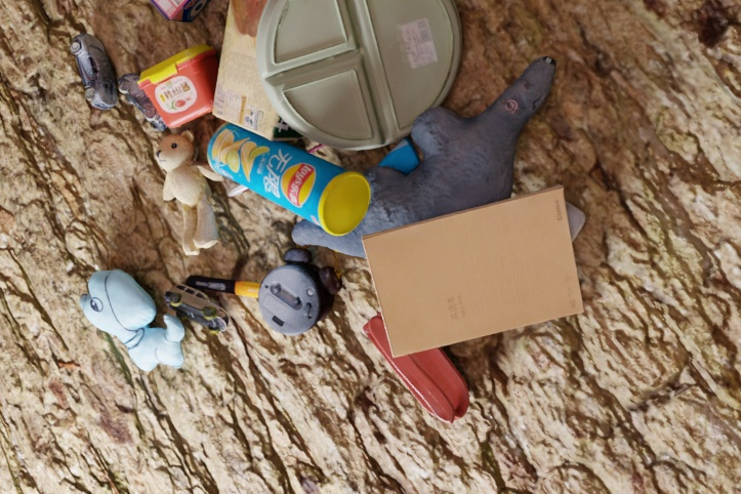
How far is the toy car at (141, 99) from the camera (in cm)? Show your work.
Opposite edges: (128, 73), (159, 131)
True size across the view ≈ 8.5 cm
Size in pixels = √((159 - 128)² + (131 - 73)²) = 66 px
Focal length ≈ 940 px
Depth = focal length · true size / size in pixels = 940 · 8.5 / 66 = 121.1 cm
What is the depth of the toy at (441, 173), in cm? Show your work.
Opposite edges: (293, 240), (556, 62)
True size across the view ≈ 34.5 cm
Size in pixels = √((556 - 293)² + (240 - 62)²) = 318 px
Depth = focal length · true size / size in pixels = 940 · 34.5 / 318 = 102.0 cm
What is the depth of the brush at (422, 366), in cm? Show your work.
Opposite edges: (380, 314), (462, 416)
True size across the view ≈ 14.6 cm
Size in pixels = √((462 - 380)² + (416 - 314)²) = 131 px
Depth = focal length · true size / size in pixels = 940 · 14.6 / 131 = 104.8 cm
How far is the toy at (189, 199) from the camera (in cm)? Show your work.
Opposite edges: (170, 134), (212, 246)
True size across the view ≈ 14.9 cm
Size in pixels = √((212 - 170)² + (246 - 134)²) = 120 px
Depth = focal length · true size / size in pixels = 940 · 14.9 / 120 = 116.7 cm
